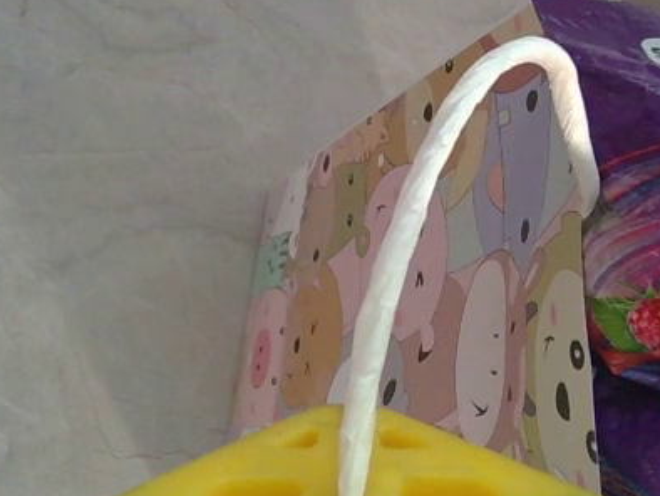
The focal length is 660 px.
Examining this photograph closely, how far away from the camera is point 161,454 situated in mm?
346

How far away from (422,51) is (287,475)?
1.368 feet

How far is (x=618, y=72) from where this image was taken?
132 millimetres

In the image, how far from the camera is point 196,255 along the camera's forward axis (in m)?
0.368

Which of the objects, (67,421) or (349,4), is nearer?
(67,421)

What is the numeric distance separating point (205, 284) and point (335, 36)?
7.24 inches

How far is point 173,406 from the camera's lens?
35.2 cm

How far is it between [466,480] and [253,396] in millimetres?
273

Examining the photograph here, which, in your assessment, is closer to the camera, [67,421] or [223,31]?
[67,421]

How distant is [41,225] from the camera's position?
1.114 ft

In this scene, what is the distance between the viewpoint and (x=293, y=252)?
12.57 inches

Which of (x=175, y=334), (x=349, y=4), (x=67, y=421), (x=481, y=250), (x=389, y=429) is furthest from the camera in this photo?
(x=349, y=4)

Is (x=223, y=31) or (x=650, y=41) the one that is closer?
(x=650, y=41)

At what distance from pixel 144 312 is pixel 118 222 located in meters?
0.050

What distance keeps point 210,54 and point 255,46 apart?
1.18 inches

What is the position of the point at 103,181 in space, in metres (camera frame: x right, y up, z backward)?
(-0.122, 0.036, -0.354)

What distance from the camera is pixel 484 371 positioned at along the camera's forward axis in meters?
0.153

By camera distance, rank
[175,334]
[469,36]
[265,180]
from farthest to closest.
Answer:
[469,36] → [265,180] → [175,334]

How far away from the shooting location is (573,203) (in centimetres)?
13.2

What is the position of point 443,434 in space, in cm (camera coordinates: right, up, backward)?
(1.4, -2.3, -8.2)

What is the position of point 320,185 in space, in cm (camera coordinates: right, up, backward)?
(-0.4, 2.9, -30.0)

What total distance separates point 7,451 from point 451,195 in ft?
0.841

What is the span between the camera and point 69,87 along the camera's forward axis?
1.164 ft
